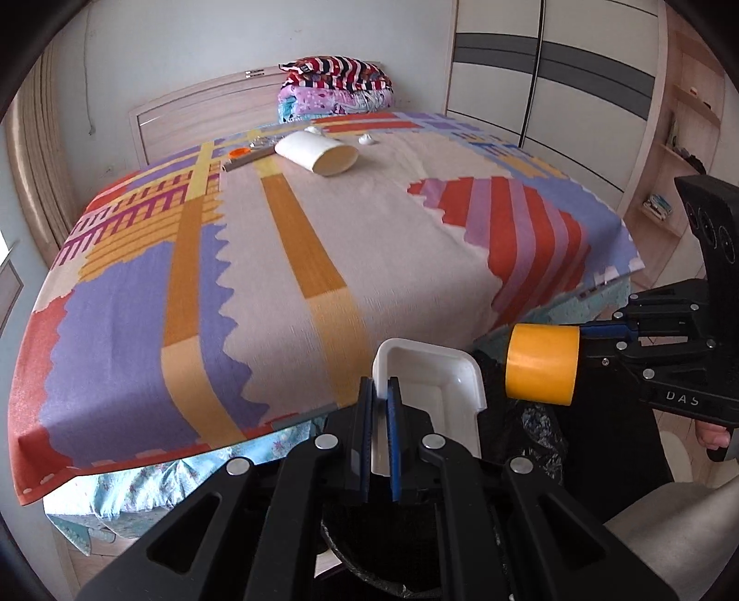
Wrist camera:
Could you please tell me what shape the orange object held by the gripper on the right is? It is roughly cylindrical.
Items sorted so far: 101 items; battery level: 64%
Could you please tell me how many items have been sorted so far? 101 items
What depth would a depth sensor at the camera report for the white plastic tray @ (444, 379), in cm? roughly 14.6 cm
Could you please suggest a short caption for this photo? Two grippers working beside a bed
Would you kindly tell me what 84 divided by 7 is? 84 divided by 7 is 12.
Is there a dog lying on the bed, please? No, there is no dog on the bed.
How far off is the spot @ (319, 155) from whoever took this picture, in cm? roughly 24.1 cm
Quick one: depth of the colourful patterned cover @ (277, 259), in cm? roughly 17.7 cm
